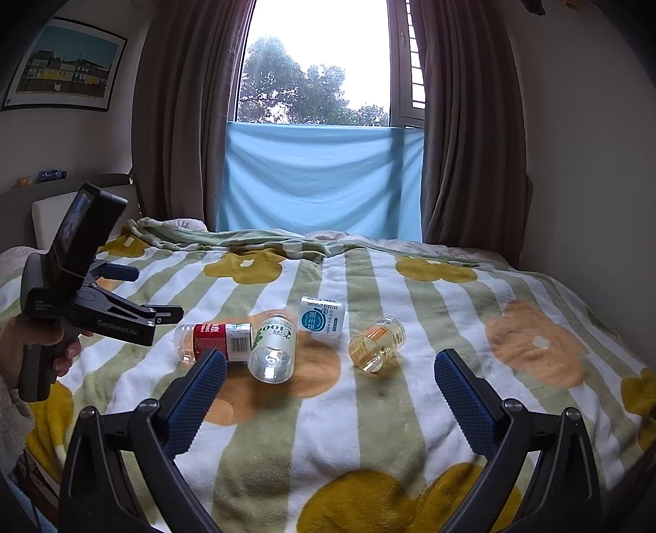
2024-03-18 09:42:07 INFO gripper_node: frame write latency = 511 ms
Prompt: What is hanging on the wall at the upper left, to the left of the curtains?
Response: A framed picture is hanging on the wall to the left of the curtains.

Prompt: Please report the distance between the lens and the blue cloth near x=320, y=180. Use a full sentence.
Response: The camera is separated from the blue cloth near x=320, y=180 by 1215 mm.

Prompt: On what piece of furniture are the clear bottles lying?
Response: Bed

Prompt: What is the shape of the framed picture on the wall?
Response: Rectangular

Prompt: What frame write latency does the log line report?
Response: 511 ms

